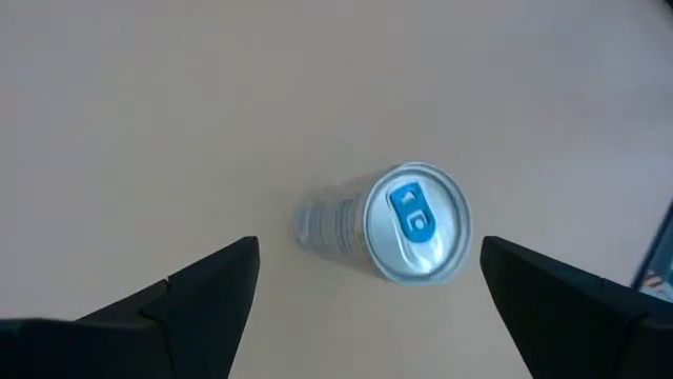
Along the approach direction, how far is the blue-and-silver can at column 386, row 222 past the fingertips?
About 29 mm

